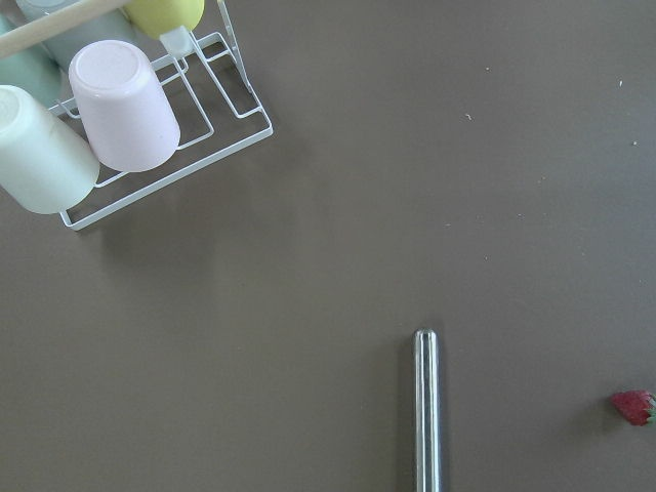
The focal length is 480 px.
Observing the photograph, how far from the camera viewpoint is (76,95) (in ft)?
1.139

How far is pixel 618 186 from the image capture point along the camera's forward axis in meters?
0.492

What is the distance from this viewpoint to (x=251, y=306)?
18.20 inches

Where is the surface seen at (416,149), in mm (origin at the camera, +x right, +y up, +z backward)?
(92, 105, -500)

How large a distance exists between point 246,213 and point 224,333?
12.1 cm

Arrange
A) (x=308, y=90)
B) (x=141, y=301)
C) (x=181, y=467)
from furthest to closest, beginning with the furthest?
1. (x=308, y=90)
2. (x=141, y=301)
3. (x=181, y=467)

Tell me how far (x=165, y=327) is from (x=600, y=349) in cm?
41.6

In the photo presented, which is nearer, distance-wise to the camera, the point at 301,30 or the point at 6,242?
the point at 6,242

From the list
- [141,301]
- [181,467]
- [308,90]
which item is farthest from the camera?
[308,90]

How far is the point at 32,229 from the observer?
0.480 m

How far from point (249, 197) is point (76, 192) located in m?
0.159

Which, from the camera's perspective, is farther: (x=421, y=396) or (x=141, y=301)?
(x=141, y=301)

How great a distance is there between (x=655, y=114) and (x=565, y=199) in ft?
0.480

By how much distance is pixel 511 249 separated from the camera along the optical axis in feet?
1.563

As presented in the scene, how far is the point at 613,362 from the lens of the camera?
452mm

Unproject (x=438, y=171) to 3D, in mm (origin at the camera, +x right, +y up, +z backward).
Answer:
(114, 80, -495)

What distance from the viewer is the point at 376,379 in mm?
447

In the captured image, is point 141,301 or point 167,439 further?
point 141,301

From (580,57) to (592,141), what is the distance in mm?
101

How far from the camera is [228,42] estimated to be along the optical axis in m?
0.528

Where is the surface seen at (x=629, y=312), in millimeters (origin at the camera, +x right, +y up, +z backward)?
(293, -62, -463)

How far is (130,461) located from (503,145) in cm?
47.8

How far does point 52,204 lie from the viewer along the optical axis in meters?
0.388
